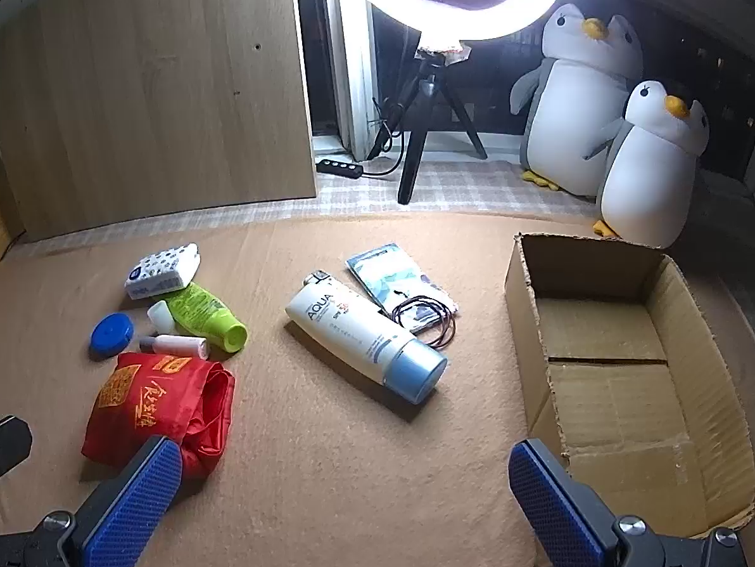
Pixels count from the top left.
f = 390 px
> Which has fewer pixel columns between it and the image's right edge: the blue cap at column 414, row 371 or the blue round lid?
The blue cap.
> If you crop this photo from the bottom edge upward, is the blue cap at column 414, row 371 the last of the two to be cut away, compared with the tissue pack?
No.
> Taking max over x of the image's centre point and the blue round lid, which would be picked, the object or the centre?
The centre.
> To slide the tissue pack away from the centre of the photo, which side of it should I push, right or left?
Right.
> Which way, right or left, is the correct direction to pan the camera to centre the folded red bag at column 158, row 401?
Left.
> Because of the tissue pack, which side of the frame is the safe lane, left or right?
Right.
